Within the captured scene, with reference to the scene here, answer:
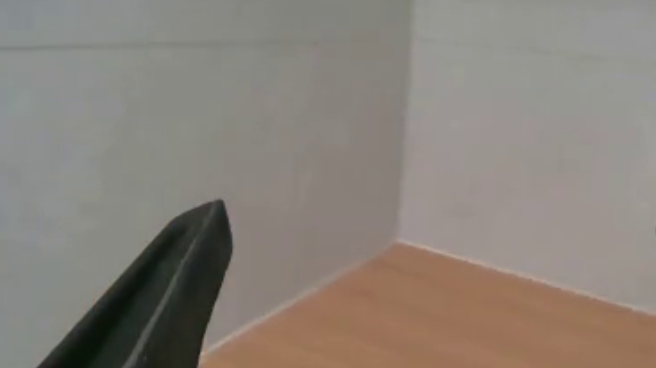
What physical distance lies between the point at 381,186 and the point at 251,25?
42.2cm

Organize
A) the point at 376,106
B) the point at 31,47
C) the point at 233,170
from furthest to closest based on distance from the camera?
the point at 376,106 → the point at 233,170 → the point at 31,47

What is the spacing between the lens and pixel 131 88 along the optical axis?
2.165ft

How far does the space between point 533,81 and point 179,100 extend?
1.883ft

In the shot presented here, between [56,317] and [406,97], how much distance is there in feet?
2.306

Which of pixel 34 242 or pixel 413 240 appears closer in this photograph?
pixel 34 242

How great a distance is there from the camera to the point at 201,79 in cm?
72.8

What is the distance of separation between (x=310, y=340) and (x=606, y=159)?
0.555m

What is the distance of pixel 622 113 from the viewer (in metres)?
0.881

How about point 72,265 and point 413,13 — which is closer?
point 72,265

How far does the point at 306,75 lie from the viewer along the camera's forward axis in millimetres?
872

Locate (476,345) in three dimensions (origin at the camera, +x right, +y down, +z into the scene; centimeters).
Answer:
(22.0, 23.9, 82.2)

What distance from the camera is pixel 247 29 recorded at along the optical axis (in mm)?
771

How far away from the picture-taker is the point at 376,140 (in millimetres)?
1044

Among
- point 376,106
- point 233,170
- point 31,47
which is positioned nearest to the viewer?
point 31,47

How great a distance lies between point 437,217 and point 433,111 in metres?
0.202

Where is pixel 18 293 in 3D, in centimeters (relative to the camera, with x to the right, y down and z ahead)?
(-29.9, 10.9, 60.0)

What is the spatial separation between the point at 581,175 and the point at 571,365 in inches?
12.86

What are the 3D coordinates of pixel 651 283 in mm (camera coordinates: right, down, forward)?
(541, 163, 896)

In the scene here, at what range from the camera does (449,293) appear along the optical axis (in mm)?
981

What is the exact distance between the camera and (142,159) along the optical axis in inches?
26.93

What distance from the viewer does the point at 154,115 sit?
2.253 ft

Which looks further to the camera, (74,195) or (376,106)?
(376,106)
